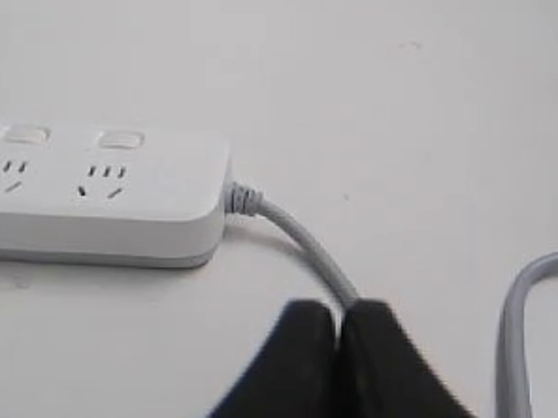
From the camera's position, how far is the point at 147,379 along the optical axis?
0.351 metres

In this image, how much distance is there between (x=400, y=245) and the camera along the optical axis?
16.42 inches

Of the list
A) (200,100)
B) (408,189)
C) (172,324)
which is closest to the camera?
(172,324)

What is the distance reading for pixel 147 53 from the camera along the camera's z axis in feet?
1.815

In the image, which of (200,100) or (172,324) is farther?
(200,100)

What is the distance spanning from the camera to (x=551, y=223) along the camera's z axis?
1.422ft

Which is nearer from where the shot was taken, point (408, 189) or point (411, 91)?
point (408, 189)

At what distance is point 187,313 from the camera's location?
380 mm

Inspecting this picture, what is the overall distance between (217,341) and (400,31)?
29.5cm

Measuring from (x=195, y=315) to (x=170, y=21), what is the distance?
0.267 m

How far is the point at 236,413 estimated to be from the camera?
8.8cm

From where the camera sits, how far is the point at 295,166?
464 mm

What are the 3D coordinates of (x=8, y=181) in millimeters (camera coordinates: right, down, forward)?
(-113, -12, 397)

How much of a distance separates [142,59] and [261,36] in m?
0.078

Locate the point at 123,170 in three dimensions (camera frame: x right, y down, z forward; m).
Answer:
(-0.068, -0.017, 0.408)

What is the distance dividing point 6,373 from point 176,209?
0.089m

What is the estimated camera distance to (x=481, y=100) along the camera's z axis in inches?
20.62

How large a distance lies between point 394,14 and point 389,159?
0.174m

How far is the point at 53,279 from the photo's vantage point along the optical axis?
0.393 meters

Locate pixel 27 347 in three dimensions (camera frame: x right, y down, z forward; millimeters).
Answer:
(-95, 52, 362)

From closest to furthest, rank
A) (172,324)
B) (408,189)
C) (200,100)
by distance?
(172,324) < (408,189) < (200,100)

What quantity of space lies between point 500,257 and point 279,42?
225mm
